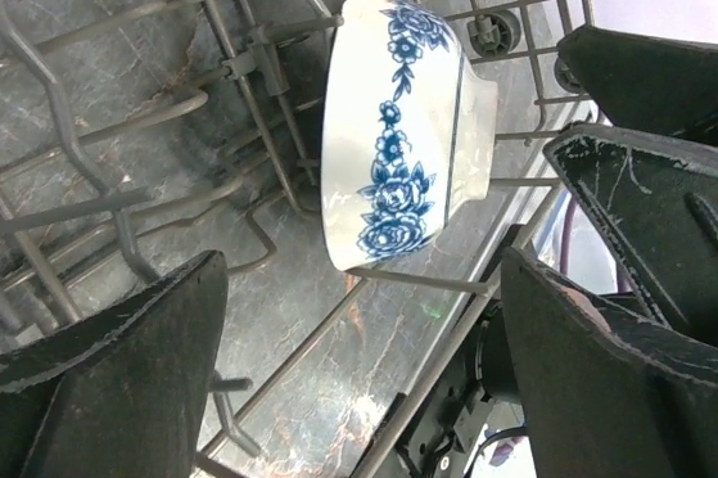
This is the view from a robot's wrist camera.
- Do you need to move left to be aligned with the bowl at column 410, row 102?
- No.
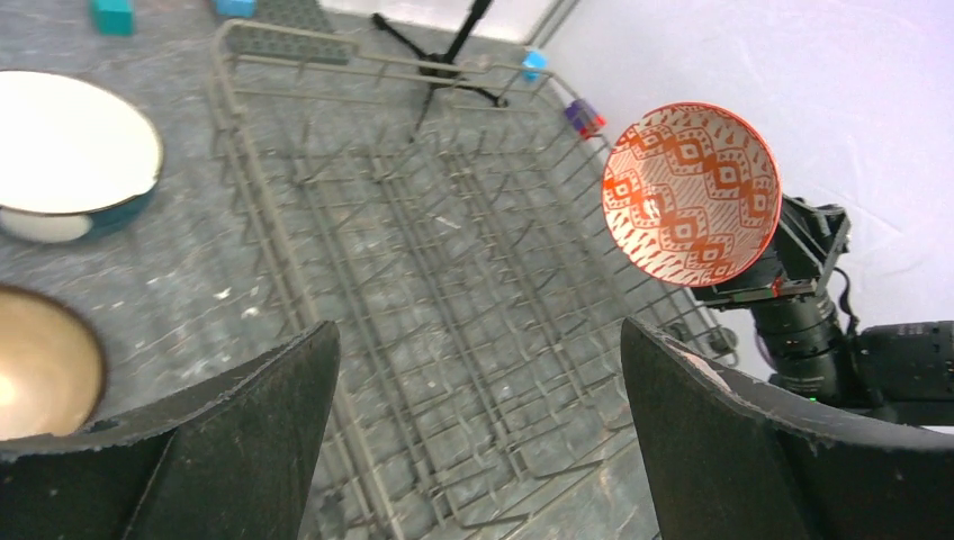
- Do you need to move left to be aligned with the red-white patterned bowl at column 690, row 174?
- No.
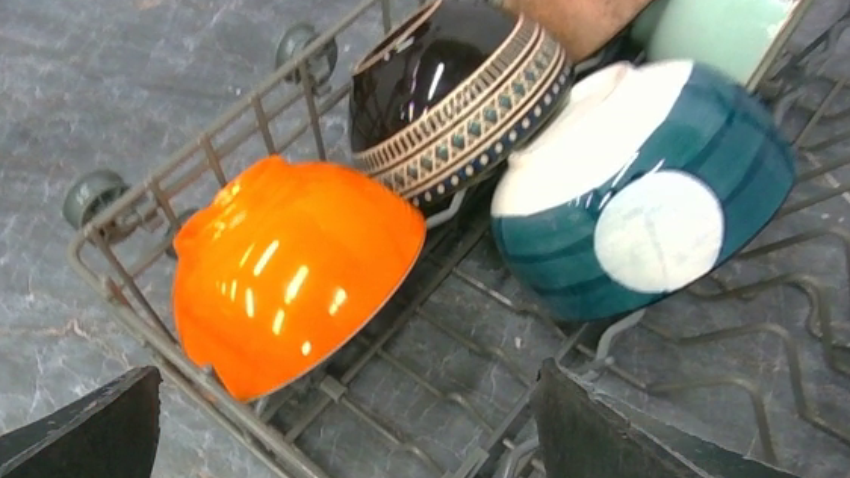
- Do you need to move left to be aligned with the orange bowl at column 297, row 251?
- Yes.
